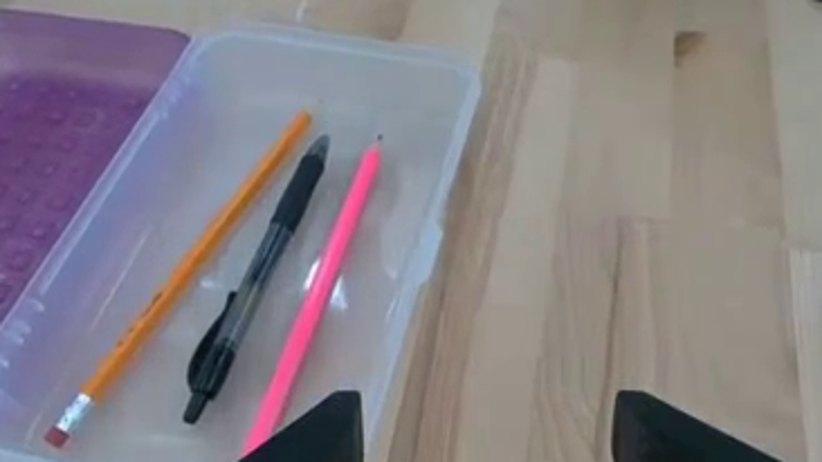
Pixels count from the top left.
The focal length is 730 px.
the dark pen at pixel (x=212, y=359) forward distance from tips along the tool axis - 0.143 m
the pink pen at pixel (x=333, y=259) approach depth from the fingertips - 0.185 m
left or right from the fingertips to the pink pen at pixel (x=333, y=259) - left
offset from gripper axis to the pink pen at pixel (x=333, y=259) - 0.048 m to the left and 0.029 m down
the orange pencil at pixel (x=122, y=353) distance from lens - 0.271 m
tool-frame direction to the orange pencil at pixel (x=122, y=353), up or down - down
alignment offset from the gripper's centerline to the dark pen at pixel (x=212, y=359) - 0.088 m to the left and 0.055 m down
